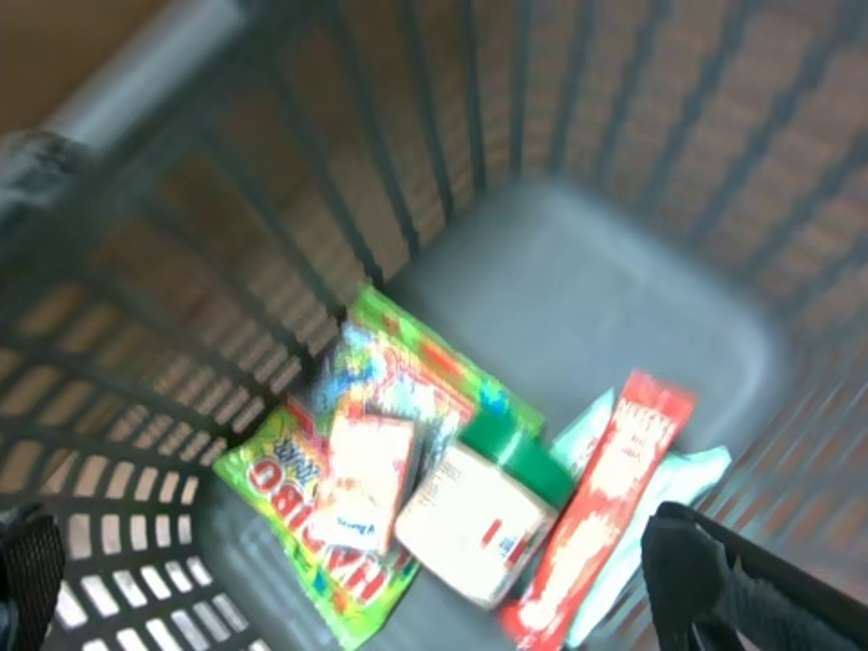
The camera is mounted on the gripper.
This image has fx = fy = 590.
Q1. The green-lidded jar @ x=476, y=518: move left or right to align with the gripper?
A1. left

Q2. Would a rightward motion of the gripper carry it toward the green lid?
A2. yes

